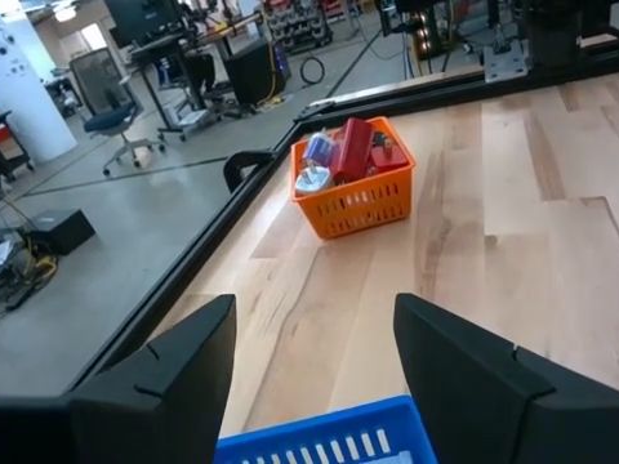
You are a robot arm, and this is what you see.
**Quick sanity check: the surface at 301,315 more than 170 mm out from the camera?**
Yes.

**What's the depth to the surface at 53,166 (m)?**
4.925 m.

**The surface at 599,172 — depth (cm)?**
37.7 cm.

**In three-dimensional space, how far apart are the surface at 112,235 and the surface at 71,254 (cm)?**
31.3 cm.

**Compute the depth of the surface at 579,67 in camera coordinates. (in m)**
0.542 m.

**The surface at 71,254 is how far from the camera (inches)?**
109.6 in.

